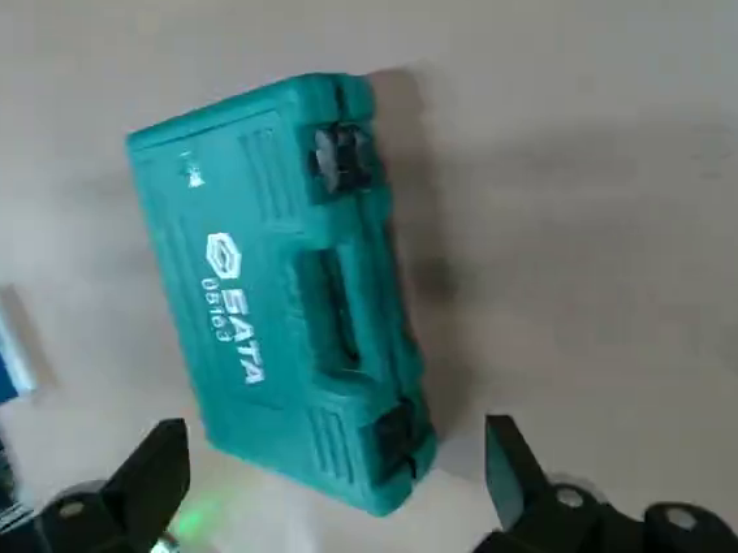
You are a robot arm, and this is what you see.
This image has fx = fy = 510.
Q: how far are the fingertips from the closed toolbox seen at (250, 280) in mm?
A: 280
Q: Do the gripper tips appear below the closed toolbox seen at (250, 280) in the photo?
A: yes
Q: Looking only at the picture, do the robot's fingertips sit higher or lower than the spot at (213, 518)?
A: higher
